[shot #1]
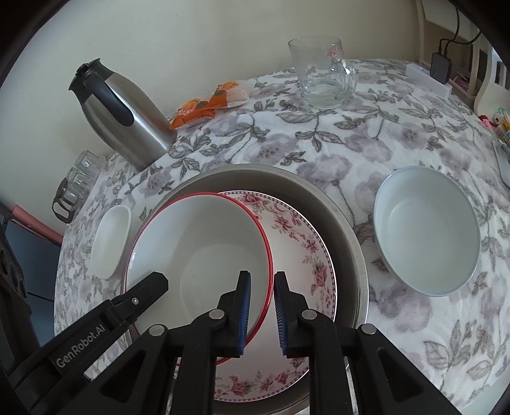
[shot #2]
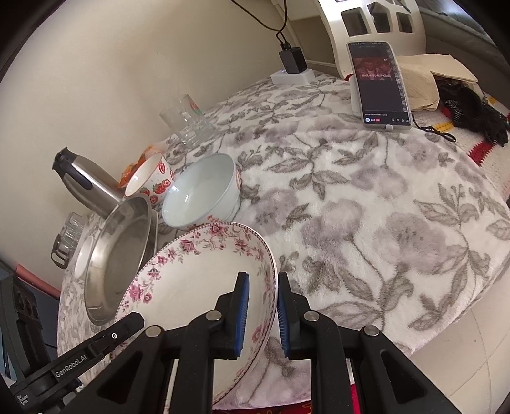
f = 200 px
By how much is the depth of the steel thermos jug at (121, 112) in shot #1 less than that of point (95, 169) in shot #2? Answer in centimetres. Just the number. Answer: 23.6
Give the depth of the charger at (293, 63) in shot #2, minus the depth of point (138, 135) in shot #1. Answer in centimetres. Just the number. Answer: 7.9
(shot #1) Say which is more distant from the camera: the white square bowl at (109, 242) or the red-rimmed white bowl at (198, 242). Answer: white square bowl
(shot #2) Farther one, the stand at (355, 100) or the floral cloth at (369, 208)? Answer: stand
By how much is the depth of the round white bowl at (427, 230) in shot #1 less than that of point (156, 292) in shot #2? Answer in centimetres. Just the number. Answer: 5.2
